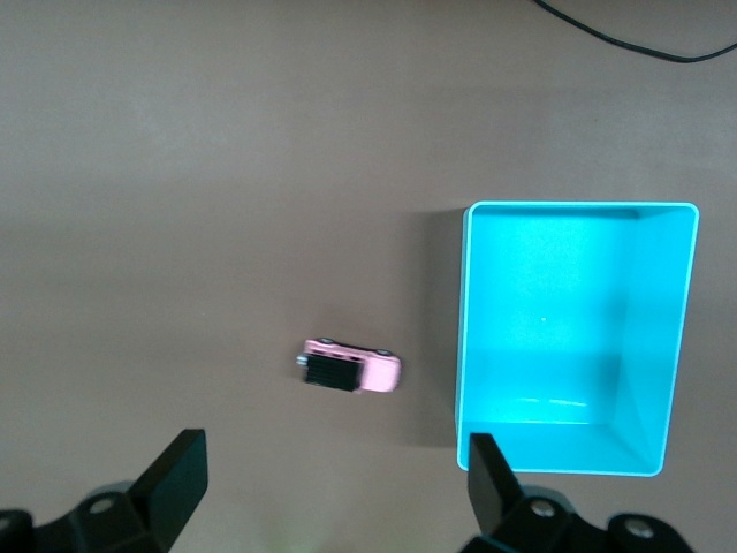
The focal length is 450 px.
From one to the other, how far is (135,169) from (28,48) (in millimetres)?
184

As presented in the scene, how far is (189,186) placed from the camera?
549 mm

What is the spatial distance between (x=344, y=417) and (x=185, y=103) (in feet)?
1.456

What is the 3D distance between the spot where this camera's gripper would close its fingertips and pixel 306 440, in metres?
0.478

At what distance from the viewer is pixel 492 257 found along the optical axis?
0.545m

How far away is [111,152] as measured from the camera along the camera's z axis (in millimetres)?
547

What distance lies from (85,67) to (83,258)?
0.234 m

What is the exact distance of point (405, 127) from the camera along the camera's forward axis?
0.521 metres

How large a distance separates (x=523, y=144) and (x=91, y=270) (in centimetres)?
56.5

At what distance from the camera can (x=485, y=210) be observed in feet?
1.748

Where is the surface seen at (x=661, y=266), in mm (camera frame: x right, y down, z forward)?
(321, -13, 488)

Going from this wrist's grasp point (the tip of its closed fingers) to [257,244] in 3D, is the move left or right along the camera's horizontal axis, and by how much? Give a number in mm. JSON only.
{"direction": "left", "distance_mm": 132}

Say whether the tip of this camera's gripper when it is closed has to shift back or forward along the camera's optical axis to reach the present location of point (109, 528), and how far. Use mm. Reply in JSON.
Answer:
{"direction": "back", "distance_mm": 65}

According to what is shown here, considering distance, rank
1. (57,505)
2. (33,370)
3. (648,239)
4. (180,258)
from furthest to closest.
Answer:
(57,505), (33,370), (180,258), (648,239)

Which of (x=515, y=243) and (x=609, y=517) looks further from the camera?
(x=609, y=517)

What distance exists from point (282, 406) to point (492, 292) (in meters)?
0.314

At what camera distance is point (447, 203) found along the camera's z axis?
536 mm

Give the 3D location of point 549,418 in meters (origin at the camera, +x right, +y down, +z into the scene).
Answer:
(0.234, 0.184, 0.582)

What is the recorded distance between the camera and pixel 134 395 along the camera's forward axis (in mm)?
608

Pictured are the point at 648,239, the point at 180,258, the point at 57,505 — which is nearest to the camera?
the point at 648,239

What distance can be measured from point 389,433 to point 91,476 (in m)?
0.436

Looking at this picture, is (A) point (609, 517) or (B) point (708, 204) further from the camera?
(A) point (609, 517)

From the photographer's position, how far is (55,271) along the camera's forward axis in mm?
581

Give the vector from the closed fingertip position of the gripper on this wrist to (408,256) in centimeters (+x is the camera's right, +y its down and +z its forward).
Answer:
(5.6, -8.7, 38.7)

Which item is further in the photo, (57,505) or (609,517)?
(57,505)

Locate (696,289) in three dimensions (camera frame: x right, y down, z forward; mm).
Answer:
(398, 14, 541)

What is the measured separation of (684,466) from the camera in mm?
583
